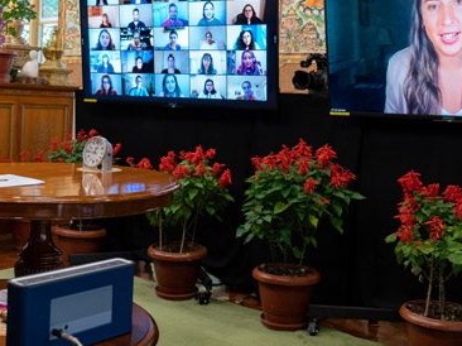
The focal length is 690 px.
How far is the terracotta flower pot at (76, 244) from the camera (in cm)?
437.5
